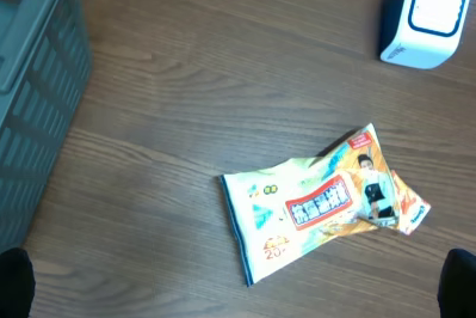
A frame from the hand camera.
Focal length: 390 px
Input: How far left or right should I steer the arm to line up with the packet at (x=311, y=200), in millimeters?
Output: Around 100 millimeters right.
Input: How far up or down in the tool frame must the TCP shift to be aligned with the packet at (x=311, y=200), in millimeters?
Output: Go 207 millimeters down.
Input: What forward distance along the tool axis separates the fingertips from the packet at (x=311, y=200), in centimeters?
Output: Something like 32 centimeters.
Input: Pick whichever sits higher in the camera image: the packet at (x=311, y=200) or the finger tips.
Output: In the camera image, the packet at (x=311, y=200) appears higher than the finger tips.
